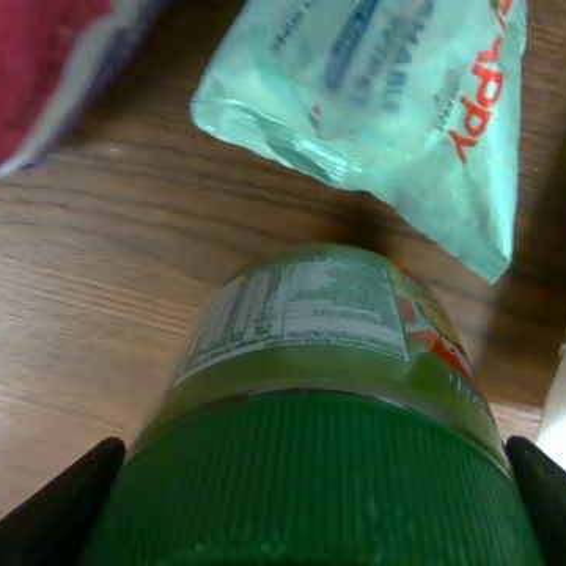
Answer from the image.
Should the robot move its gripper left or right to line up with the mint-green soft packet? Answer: right
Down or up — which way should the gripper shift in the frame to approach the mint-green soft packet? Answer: up
